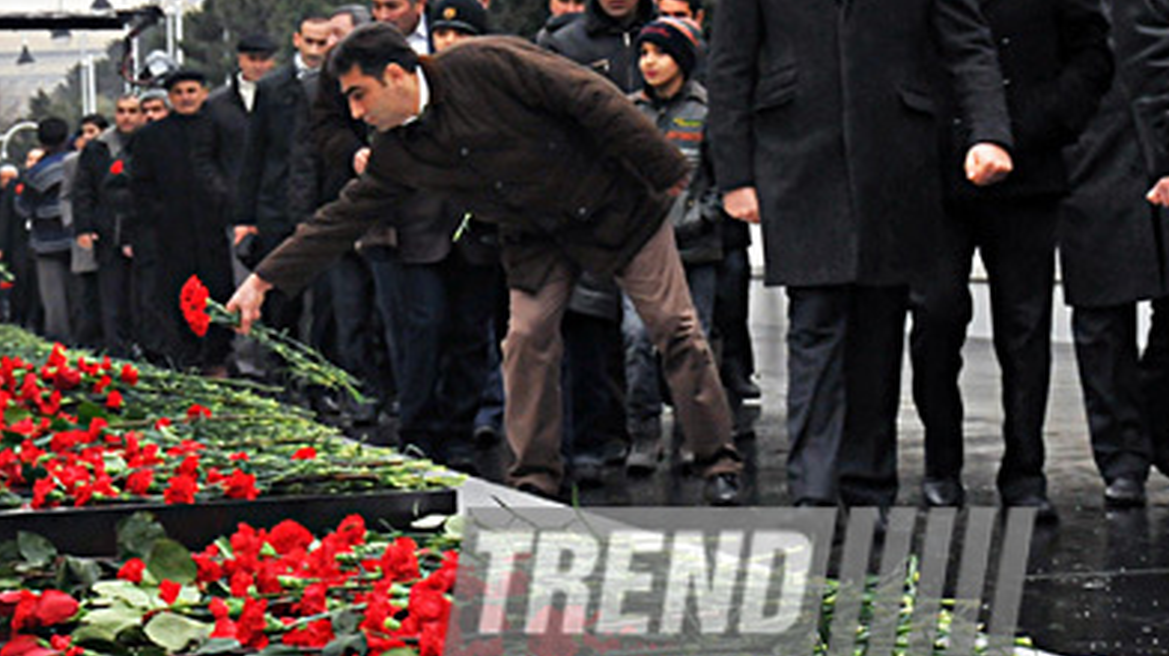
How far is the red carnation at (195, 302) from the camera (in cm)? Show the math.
Edges: (194, 274), (196, 336)
Physical size ≈ 20.5 cm
Apparent size = √((196 - 194)² + (336 - 274)²) = 62 px
Focal length ≈ 2840 px
Distance = focal length × physical size / apparent size = 2840 × 20.5 / 62 = 939.0 cm
